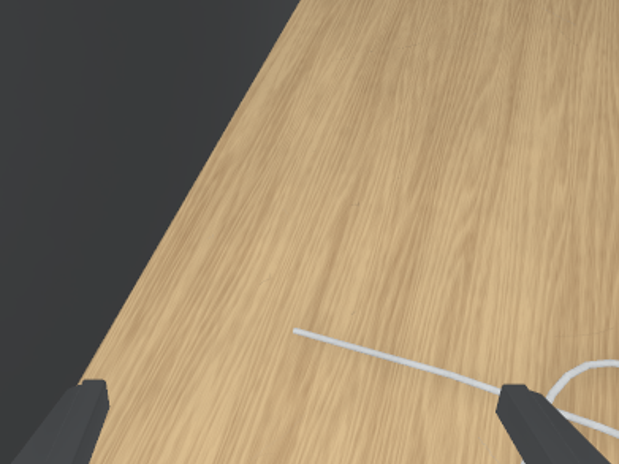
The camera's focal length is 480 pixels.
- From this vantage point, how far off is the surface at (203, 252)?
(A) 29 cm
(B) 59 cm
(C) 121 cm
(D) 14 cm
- (A)
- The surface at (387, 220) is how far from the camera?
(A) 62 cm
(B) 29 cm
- (B)
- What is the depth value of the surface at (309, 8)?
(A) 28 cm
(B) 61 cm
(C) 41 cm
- (C)
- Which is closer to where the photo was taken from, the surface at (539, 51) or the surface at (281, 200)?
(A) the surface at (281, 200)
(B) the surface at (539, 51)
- (A)
